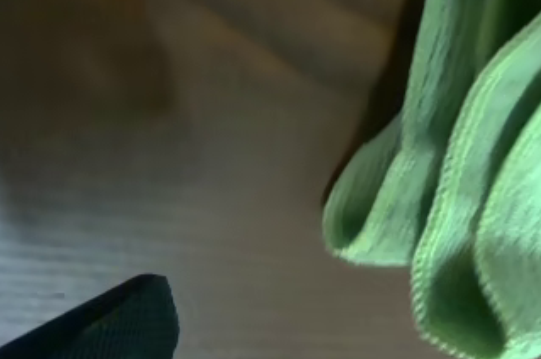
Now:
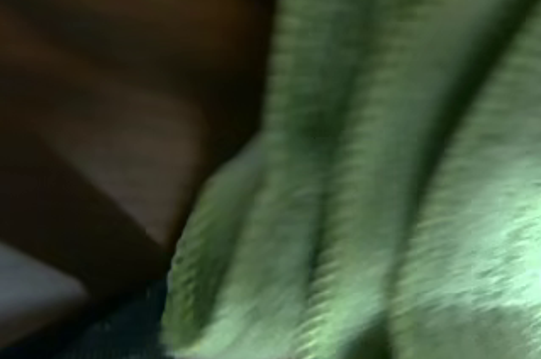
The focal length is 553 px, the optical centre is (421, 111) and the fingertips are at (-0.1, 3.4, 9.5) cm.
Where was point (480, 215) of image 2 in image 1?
[538, 183]
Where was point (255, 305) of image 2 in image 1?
[384, 228]
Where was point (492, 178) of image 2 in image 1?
out of view
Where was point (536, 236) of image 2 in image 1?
out of view
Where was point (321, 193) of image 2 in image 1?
[436, 161]
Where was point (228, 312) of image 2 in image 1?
[367, 229]
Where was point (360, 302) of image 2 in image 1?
[454, 232]
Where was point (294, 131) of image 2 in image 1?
[419, 119]
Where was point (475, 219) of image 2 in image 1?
[534, 185]
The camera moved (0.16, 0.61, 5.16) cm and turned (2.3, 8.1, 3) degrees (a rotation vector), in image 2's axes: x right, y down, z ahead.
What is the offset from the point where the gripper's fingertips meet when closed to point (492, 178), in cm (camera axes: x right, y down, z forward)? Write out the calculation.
In image 1: out of view, so can't triangulate
Estimated depth ≈ 9.1 cm
Right of the camera = (x − centre x) × depth / focal length = (492 − 421) × 9.1 / 553 = 1.2 cm
Down from the camera = (y − centre y) × depth / focal length = (178 − 111) × 9.1 / 553 = 1.1 cm
Offset = (right, down, depth) − fingertips = (1.2, 1.1, 9.1) − (-0.1, 3.4, 9.5) = (1.3, -2.3, -0.4) cm
Would closing now pinch that exact spot? no
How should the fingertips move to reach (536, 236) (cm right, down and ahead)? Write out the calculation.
In image 1: out of view, so can't triangulate
Estimated depth ≈ 10.7 cm
Right of the camera = (x − centre x) × depth / focal length = (536 − 421) × 10.7 / 553 = 2.2 cm
Down from the camera = (y − centre y) × depth / focal length = (236 − 111) × 10.7 / 553 = 2.4 cm
Offset = (right, down, depth) − fingertips = (2.2, 2.4, 10.7) − (-0.1, 3.4, 9.5) = (2.3, -1.0, 1.2) cm
Would closing now pinch that exact spot? maybe
